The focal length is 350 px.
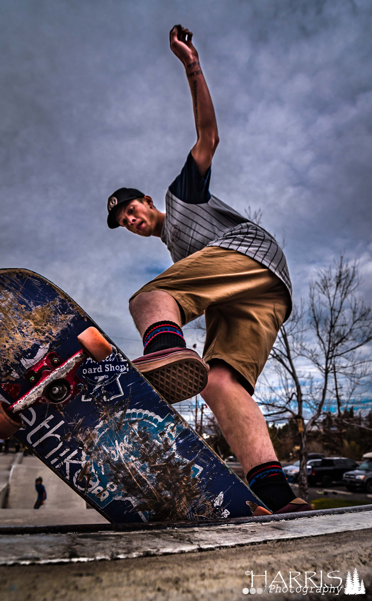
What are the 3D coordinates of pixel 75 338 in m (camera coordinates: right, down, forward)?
(-0.34, 0.12, 1.08)

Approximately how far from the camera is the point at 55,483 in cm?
1352

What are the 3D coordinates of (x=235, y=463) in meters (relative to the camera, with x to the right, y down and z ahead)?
(4.05, 13.42, 28.62)

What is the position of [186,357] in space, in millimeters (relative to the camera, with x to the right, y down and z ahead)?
(0, 182, 1111)

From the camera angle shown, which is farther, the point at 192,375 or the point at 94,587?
the point at 192,375

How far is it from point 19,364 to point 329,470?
63.5 feet

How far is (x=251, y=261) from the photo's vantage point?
5.37ft

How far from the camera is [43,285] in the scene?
1.07m

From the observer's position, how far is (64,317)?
1.07m

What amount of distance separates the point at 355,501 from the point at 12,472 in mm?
12112

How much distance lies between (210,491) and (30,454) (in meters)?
30.7

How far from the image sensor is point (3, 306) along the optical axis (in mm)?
1045

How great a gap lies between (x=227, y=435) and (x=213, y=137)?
1494mm

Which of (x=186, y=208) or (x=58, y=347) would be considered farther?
(x=186, y=208)

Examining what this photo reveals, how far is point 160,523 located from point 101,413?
13.6 inches

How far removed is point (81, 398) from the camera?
1069 millimetres

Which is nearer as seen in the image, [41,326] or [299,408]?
[41,326]

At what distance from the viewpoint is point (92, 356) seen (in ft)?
3.04

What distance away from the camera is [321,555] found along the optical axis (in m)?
0.63

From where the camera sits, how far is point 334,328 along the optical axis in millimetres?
7945

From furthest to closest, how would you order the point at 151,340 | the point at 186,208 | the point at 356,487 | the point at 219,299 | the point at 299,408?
the point at 356,487 > the point at 299,408 > the point at 186,208 > the point at 219,299 > the point at 151,340

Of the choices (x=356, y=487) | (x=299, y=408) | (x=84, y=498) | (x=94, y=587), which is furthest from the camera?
(x=356, y=487)

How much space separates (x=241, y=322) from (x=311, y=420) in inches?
260
